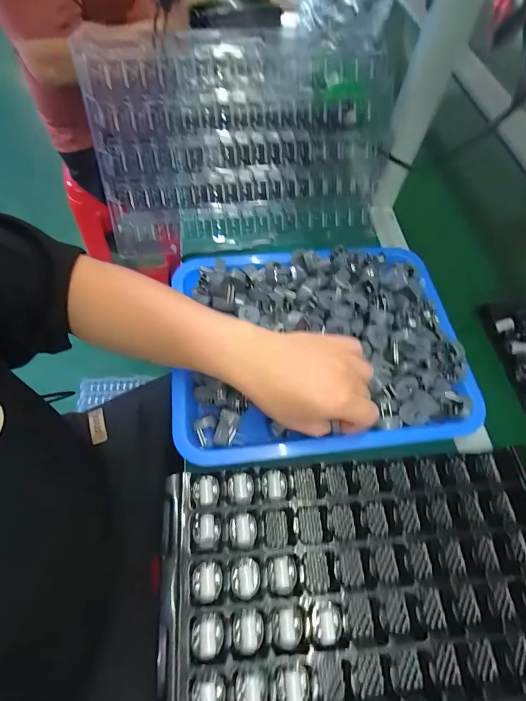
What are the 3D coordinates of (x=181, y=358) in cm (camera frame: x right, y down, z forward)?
(-7.9, 0.7, 34.7)

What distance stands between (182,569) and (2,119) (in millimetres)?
1758

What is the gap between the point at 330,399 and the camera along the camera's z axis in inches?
11.77

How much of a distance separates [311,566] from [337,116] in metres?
0.53

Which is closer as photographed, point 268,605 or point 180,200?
point 268,605

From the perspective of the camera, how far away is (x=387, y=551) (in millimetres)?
341

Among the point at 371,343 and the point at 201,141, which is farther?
the point at 201,141

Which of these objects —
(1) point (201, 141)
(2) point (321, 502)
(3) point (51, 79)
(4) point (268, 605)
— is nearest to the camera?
(4) point (268, 605)

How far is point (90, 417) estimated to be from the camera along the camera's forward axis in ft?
1.66

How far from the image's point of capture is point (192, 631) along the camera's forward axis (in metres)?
0.29

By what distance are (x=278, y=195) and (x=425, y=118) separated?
28.2 centimetres

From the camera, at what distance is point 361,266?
0.44 m

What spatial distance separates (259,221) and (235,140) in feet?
0.35

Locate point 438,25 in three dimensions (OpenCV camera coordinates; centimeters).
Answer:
(20.1, -37.1, 41.1)

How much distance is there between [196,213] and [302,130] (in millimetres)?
177

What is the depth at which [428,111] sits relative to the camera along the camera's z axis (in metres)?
0.55

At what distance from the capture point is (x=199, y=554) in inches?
12.37

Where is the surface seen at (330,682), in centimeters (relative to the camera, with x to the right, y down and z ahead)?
(5.5, 27.0, 29.3)

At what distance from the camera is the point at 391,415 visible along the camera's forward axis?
37.9 cm

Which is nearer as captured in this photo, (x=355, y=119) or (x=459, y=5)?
(x=459, y=5)

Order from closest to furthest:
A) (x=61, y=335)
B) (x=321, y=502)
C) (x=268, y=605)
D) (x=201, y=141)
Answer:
(x=268, y=605) < (x=321, y=502) < (x=61, y=335) < (x=201, y=141)

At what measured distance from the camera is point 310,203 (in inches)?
19.59

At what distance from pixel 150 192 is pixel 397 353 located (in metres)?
0.38
